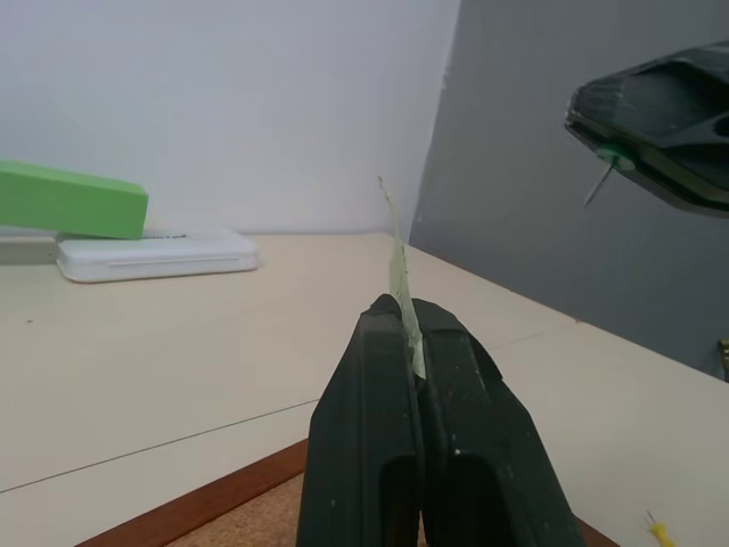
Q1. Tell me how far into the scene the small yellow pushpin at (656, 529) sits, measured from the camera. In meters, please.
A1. 0.251 meters

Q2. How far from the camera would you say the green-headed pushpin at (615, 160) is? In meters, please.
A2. 0.091 meters

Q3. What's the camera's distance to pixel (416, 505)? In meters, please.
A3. 0.058 meters

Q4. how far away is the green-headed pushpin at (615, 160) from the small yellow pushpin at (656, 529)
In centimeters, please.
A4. 25.8 centimeters

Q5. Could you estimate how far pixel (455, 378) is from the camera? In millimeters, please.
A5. 65 millimeters

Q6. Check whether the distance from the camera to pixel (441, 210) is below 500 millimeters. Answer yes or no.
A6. No

